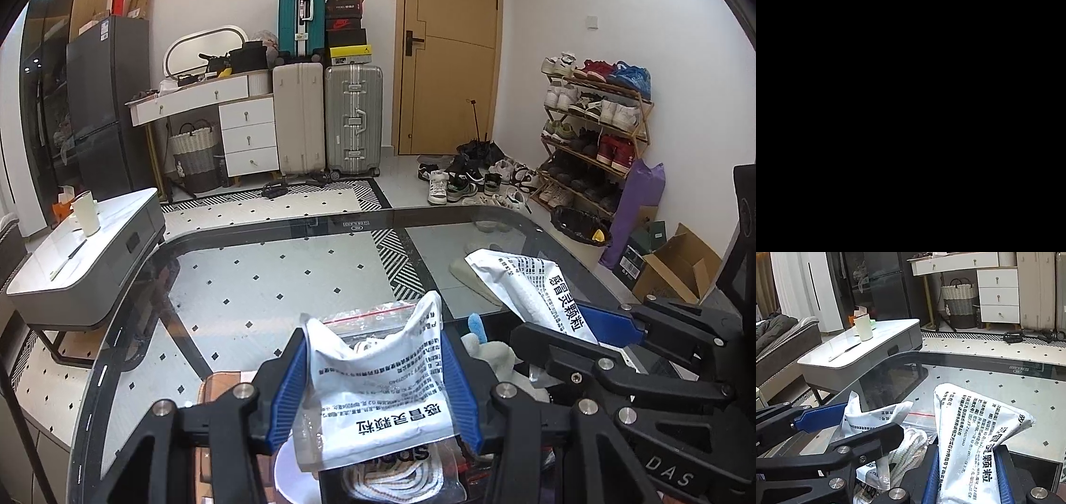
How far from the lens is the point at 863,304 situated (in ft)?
8.74

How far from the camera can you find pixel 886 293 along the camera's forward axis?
226.3cm

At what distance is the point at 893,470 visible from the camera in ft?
0.55

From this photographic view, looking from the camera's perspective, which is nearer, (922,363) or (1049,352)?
(922,363)

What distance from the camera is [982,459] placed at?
3.99 inches

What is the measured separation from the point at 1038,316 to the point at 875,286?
1714 mm

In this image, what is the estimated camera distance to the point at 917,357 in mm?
593

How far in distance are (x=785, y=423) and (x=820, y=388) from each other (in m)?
1.11

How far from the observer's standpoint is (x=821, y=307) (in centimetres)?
315.0

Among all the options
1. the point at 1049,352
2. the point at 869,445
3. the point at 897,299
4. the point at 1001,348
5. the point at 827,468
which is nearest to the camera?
the point at 827,468

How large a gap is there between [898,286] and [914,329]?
1.13m

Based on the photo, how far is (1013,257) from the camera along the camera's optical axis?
4.678ft

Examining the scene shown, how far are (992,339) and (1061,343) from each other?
56.1cm

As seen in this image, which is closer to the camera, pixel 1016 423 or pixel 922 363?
pixel 1016 423

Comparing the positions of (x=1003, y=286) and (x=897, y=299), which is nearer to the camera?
(x=1003, y=286)

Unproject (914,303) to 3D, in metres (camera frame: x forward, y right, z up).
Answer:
(2.192, 0.011, 0.766)

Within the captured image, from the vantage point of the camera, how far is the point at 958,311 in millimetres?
1985

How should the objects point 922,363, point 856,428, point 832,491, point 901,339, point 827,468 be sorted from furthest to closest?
point 901,339, point 922,363, point 856,428, point 827,468, point 832,491

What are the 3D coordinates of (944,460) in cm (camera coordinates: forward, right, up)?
(10.6, 1.6, -4.2)

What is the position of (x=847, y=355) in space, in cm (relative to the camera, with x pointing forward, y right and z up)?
(101.9, -30.2, 10.7)

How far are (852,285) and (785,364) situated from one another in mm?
1500

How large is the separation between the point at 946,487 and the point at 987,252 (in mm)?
1836

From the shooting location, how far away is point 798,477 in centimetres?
10.1
